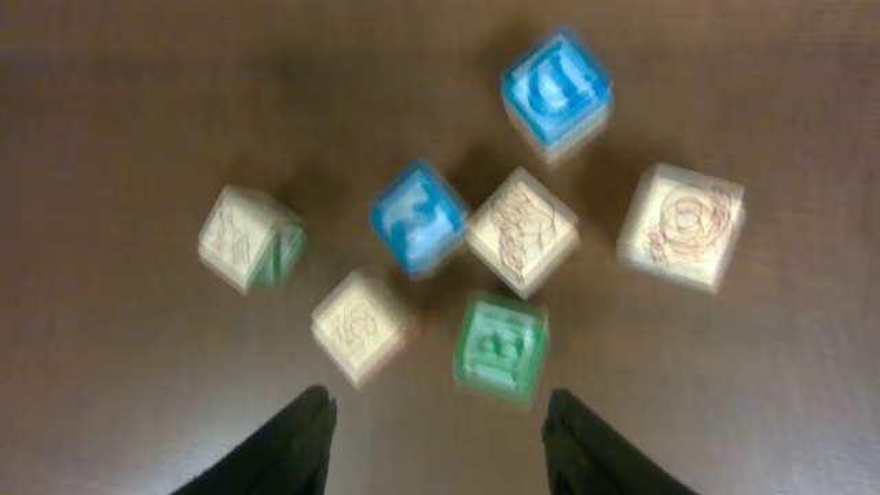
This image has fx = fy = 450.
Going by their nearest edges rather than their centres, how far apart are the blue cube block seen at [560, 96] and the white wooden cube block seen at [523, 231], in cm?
1.1
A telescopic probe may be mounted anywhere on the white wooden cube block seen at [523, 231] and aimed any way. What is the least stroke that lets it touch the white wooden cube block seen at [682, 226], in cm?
1.3
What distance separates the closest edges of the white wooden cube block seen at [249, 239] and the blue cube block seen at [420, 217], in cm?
4.6
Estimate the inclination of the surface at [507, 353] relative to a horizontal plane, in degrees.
2
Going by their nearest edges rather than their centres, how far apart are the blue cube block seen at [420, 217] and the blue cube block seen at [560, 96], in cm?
3.5
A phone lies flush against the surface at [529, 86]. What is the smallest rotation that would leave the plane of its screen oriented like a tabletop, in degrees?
4
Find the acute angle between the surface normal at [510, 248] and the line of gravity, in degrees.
3
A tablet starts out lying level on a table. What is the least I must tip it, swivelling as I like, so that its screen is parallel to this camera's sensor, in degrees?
14
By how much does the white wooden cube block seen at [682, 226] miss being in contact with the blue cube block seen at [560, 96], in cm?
2.6
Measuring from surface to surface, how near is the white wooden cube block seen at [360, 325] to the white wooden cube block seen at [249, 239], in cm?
3.2
